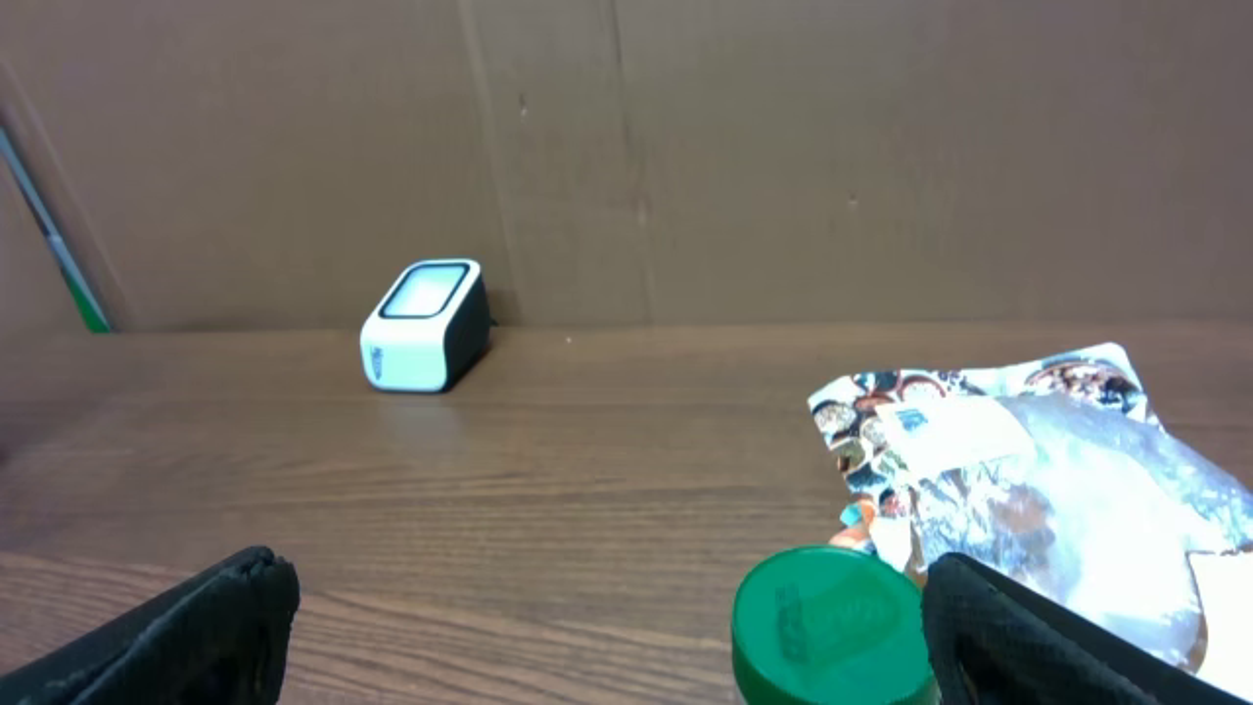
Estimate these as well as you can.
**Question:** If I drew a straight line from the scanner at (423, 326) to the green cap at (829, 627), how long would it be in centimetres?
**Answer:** 45.5 cm.

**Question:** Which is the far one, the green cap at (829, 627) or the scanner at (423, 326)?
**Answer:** The scanner.

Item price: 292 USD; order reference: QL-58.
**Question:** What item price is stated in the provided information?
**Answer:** 292 USD

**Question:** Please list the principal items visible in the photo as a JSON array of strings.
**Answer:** ["white and black device", "green round-topped object", "printed bag with a shiny section", "wood-grain surface", "brown wall", "black gripper fingers"]

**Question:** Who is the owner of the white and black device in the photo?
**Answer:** The owner of the device cannot be determined from the photo.

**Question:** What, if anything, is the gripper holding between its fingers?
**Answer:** Nothing; the gripper is open.

